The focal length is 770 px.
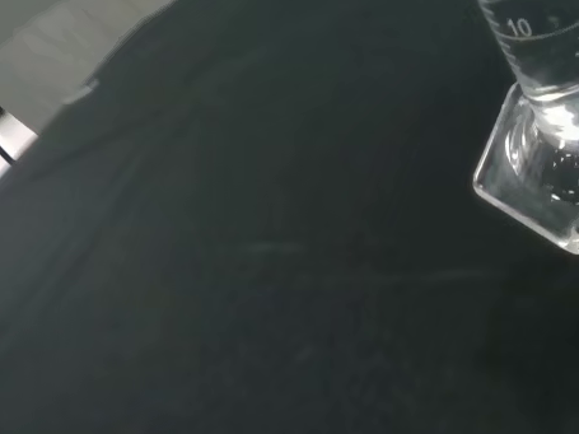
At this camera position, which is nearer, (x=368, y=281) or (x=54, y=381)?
(x=368, y=281)

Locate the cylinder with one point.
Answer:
(563,15)

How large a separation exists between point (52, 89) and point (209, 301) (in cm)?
177.8

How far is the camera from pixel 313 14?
0.47 metres

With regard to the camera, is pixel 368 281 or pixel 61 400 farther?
pixel 61 400

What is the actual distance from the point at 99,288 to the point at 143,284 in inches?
1.33

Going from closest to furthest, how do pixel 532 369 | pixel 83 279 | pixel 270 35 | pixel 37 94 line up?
pixel 532 369 → pixel 83 279 → pixel 270 35 → pixel 37 94

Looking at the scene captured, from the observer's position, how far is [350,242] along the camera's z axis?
25.3 cm

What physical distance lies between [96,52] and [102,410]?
1.73 m

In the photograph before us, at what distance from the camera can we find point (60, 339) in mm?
328

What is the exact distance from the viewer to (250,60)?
1.577 feet

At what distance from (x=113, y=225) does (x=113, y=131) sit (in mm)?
169

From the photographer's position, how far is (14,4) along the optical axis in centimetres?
179.2

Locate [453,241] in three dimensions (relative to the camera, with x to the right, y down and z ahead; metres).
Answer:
(0.046, 0.007, 0.222)

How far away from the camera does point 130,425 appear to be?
246 mm

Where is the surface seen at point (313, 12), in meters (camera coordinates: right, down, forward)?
(0.015, -0.126, 0.477)

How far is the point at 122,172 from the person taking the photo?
0.46 meters

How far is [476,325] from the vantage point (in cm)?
19.2
